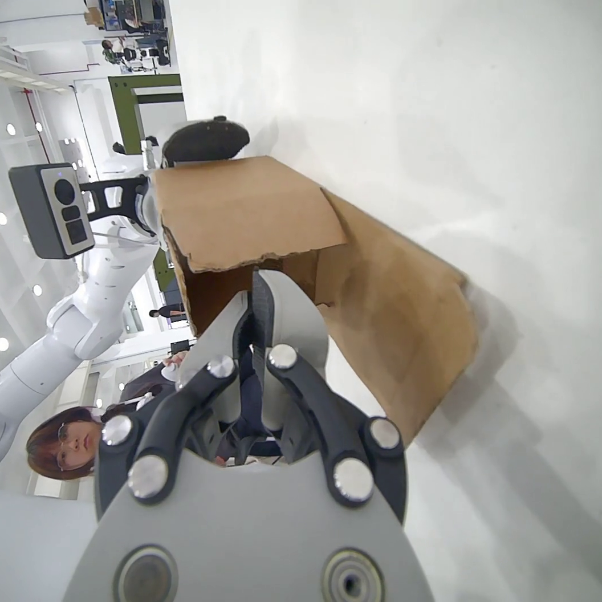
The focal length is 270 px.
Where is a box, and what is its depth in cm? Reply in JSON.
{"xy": [393, 306], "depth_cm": 9.9}
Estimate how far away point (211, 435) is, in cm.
8.4
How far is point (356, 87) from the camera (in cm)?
9.4
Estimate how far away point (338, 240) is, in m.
0.116
